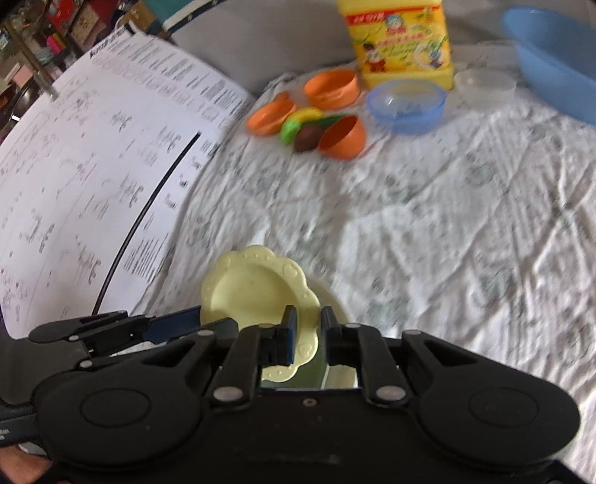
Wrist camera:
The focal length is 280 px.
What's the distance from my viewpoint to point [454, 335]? 19.4 cm
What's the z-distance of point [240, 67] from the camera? 57.2 cm
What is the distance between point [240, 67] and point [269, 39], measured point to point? 12.0 cm
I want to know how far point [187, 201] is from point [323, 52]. 41.7 cm
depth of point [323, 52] 48.4 cm
